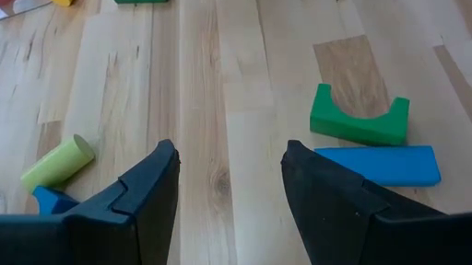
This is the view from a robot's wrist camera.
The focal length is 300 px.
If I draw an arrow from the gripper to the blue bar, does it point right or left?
Right.
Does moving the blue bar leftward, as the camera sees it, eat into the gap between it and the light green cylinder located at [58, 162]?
Yes.
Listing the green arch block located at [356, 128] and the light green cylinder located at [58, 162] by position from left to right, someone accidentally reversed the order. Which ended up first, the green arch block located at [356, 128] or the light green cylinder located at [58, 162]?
The green arch block.
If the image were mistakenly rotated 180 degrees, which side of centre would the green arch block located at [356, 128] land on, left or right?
Left.
